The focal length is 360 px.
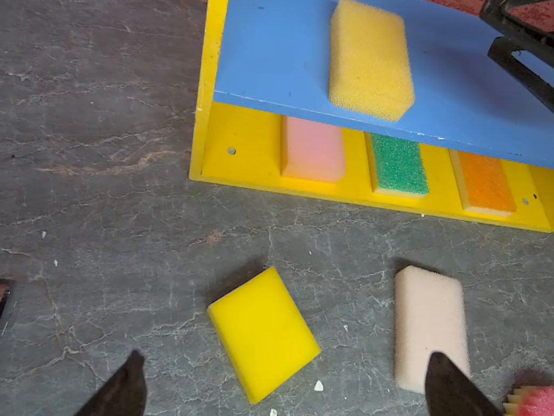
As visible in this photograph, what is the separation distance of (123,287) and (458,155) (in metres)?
0.443

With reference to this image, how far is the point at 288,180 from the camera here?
0.426 meters

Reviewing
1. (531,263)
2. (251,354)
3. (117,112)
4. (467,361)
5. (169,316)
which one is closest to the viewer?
(251,354)

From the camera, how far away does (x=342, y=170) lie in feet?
1.363

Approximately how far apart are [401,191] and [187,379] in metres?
0.300

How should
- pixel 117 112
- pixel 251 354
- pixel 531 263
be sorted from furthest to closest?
pixel 531 263, pixel 117 112, pixel 251 354

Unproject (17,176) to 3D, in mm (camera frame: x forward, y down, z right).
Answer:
(361, -30, -254)

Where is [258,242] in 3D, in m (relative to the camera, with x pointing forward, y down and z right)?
(0.401, 0.033, -0.020)

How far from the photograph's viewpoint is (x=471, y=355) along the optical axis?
41.4 centimetres

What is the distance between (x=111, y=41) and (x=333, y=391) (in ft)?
1.508

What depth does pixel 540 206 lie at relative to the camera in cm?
51.8

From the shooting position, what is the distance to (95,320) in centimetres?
33.4

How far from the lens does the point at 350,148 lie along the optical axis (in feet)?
1.540

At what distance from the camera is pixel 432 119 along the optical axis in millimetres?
336

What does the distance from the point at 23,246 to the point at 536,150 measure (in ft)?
1.645

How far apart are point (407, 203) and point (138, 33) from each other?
1.349 feet

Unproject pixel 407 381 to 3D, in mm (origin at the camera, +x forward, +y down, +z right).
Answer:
(364, 154, 127)

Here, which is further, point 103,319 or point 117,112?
point 117,112

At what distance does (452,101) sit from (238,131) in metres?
0.238

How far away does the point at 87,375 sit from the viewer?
0.318 m

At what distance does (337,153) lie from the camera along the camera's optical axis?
42.2 centimetres

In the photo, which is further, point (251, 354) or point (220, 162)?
point (220, 162)

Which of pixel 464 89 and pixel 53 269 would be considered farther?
pixel 464 89
